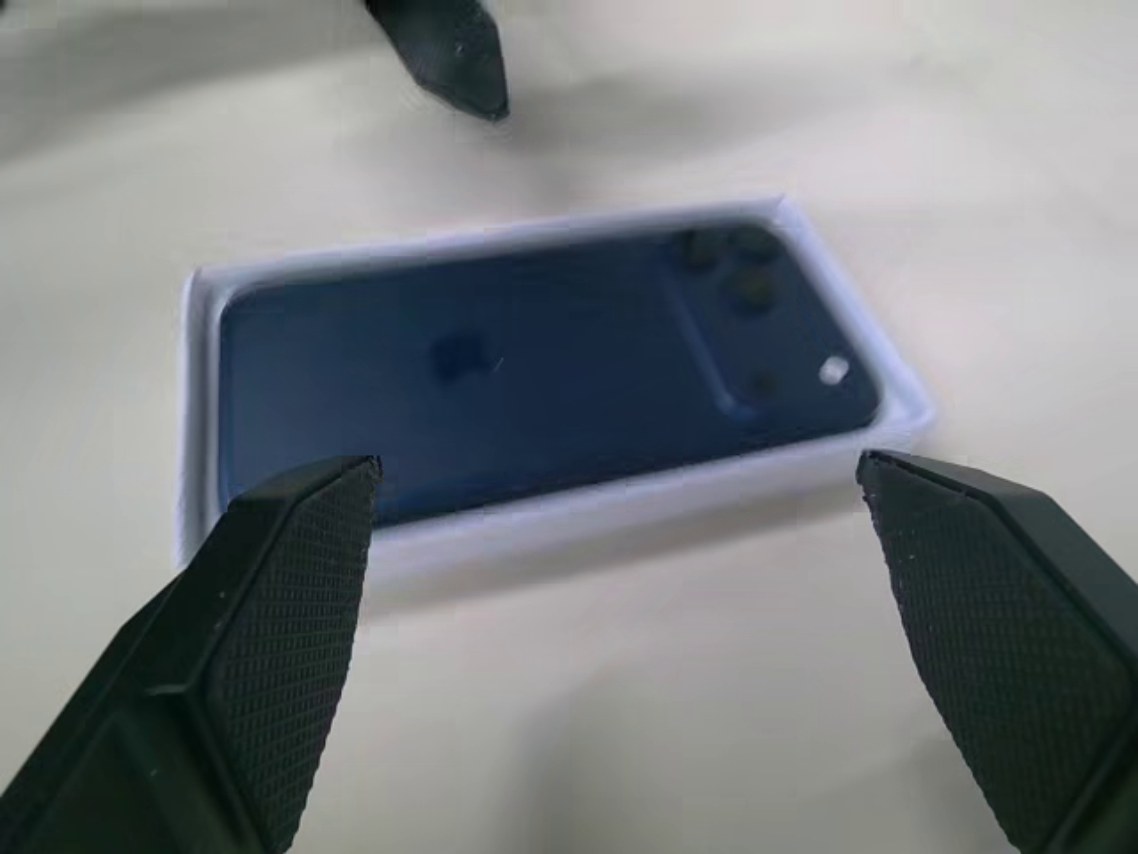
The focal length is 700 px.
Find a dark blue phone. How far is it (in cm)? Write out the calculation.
Position in the image: (678, 383)
Edges: (220, 423), (836, 324)
Span in pixels = sqrt((836 - 220)^2 + (423 - 324)^2) = 624 px
Physical span: about 16.7 cm
Distance = focal length * physical span / span in pixels = 700 * 16.7 / 624 = 18.7 cm
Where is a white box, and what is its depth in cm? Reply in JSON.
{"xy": [530, 523], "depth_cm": 16.1}
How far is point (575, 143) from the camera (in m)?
0.250
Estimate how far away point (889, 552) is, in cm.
9.3
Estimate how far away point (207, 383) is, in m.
0.180
